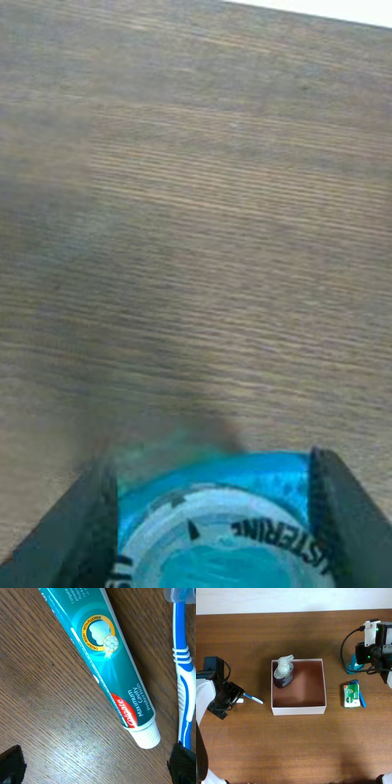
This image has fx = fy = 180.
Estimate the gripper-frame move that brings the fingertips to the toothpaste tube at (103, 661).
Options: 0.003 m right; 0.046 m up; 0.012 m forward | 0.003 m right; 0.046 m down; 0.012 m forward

0.003 m right; 0.046 m up; 0.012 m forward

